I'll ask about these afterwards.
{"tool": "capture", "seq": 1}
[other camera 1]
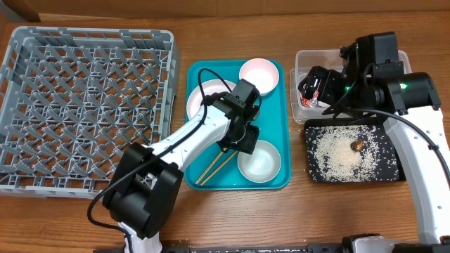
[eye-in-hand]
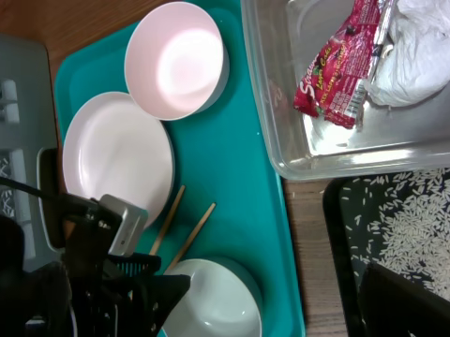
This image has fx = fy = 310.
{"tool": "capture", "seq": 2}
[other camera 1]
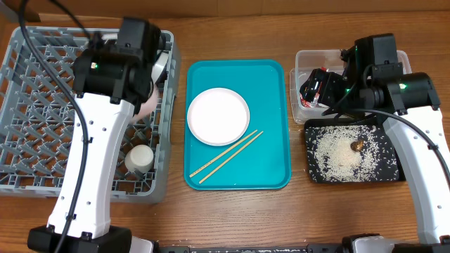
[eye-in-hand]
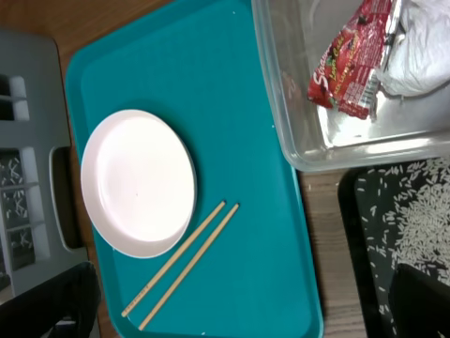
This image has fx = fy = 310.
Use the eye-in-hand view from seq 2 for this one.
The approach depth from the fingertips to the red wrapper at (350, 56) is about 20.8 cm.
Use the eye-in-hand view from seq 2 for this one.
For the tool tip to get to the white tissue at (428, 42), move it 13.7 cm right, 6.3 cm up and 17.2 cm forward.
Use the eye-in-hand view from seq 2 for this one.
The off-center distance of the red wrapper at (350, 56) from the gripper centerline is 9.2 cm right.
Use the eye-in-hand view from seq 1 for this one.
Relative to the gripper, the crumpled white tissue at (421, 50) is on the right.
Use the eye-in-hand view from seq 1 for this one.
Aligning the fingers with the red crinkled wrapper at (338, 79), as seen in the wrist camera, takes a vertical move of 3.1 cm up.
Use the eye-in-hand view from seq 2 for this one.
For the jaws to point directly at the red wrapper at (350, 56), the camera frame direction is up.
